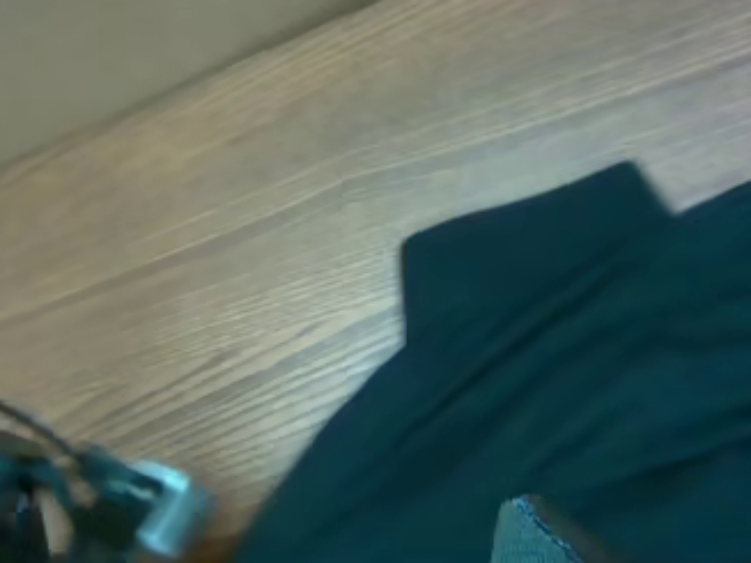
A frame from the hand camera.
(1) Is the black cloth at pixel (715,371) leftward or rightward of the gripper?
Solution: Right, no doubt.
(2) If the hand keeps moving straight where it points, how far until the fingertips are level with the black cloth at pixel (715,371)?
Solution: Around 27.3 cm to go.
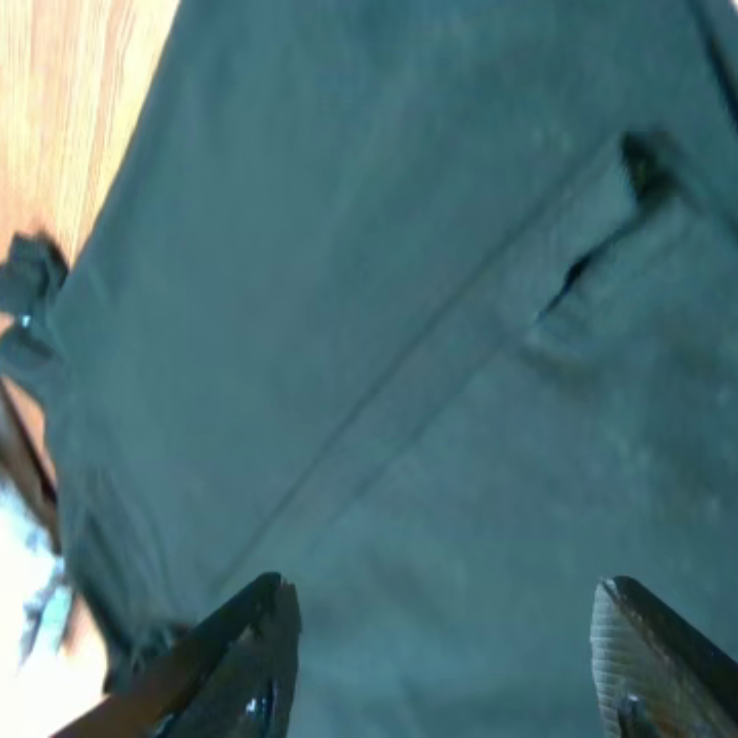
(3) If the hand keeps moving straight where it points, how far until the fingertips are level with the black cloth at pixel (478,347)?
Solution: Around 10.5 cm to go.
